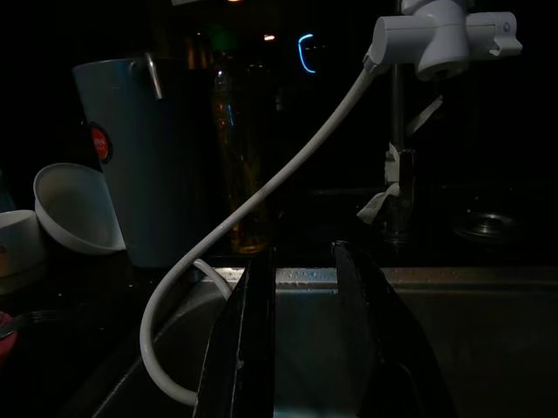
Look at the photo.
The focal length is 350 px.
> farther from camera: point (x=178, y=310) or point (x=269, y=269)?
point (x=178, y=310)
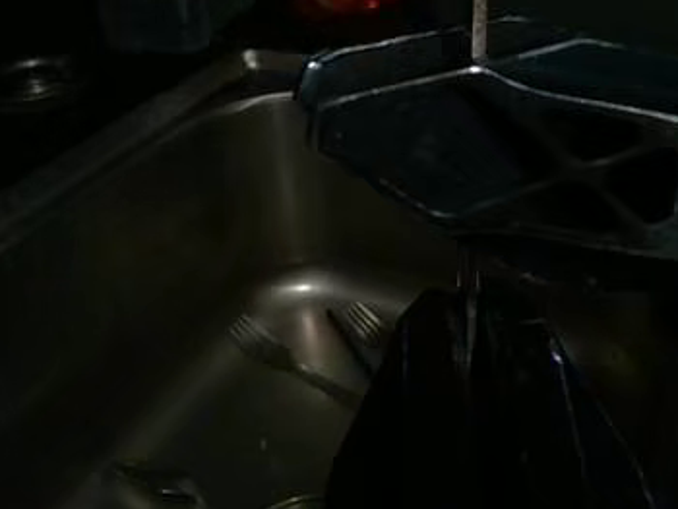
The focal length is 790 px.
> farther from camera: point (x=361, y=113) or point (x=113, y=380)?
point (x=113, y=380)
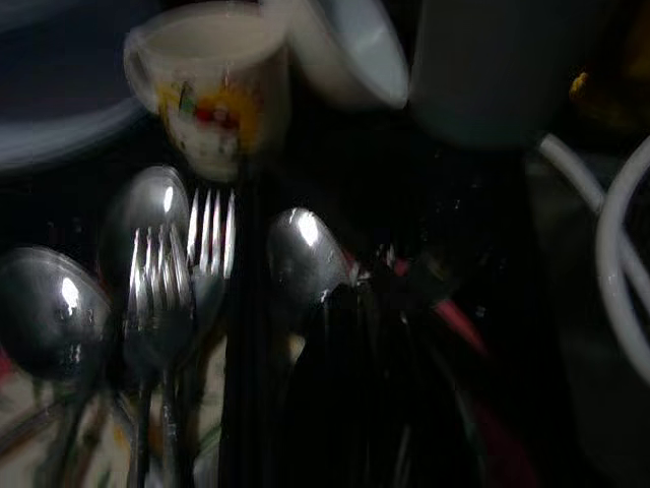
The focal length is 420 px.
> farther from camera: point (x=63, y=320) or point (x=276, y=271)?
point (x=63, y=320)
